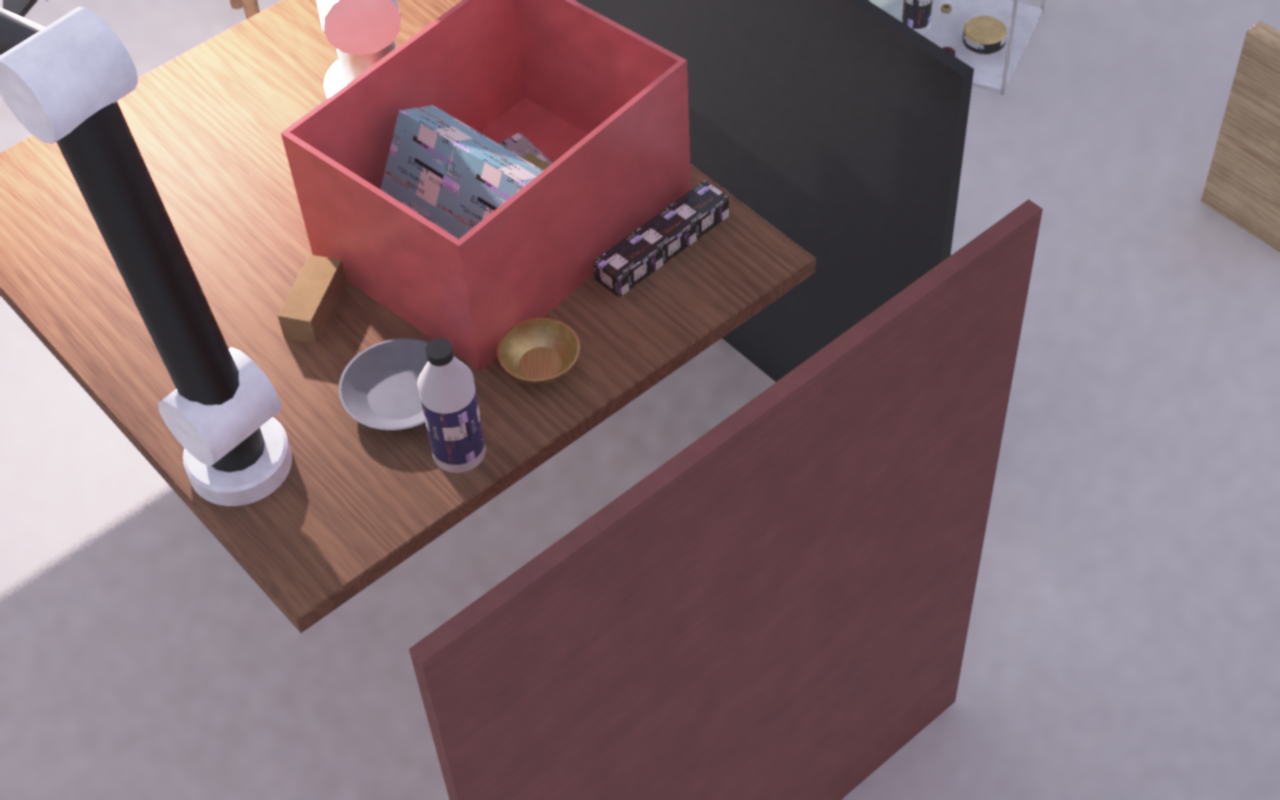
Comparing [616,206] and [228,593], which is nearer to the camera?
[616,206]

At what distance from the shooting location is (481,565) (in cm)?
295.2

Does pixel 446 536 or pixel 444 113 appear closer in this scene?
pixel 444 113

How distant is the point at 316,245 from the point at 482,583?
77.3cm

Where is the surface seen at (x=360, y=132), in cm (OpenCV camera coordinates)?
(-35.1, -33.6, 232.0)

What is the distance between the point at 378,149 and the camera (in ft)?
7.758

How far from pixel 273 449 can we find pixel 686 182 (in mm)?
653

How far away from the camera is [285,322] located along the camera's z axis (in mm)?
2274

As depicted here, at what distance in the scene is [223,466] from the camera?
2.122 meters

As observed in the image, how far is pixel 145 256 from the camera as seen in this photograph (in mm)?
1895

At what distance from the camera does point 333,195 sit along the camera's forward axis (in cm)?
222.5

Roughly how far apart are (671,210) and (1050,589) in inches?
37.60

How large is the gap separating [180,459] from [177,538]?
862 mm

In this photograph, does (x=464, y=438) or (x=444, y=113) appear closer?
(x=464, y=438)

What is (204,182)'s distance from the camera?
2.484m

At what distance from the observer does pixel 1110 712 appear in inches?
107.81

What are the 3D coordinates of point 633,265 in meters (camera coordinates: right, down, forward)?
(-0.008, -0.168, 2.305)
